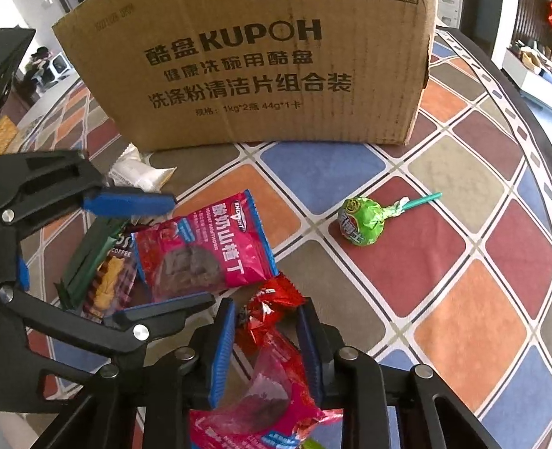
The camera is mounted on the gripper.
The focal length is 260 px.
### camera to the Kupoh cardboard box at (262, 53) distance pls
About 11.7 cm.

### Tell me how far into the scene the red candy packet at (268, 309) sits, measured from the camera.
About 11.2 cm.

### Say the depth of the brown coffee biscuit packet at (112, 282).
About 14.0 cm.

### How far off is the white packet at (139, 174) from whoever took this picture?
About 16.1 cm.

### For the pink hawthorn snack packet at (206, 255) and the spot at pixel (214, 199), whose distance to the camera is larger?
The spot at pixel (214, 199).

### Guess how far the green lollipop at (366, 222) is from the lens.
About 11.9 cm.

